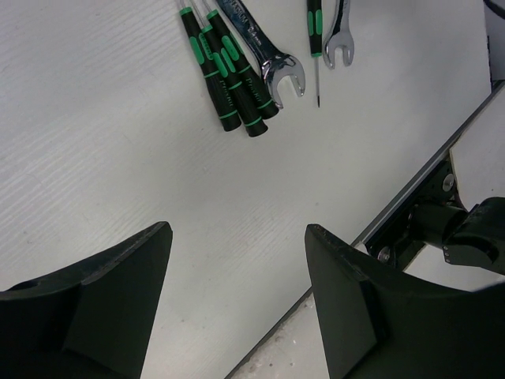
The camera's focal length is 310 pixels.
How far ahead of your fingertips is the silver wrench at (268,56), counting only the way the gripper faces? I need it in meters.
0.185 m along the approach axis.
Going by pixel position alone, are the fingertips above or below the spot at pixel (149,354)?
In the picture, the fingertips are above the spot at pixel (149,354).
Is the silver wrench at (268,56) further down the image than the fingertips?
No.
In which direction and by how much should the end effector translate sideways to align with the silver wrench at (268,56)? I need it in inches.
0.8 in to the right, approximately.
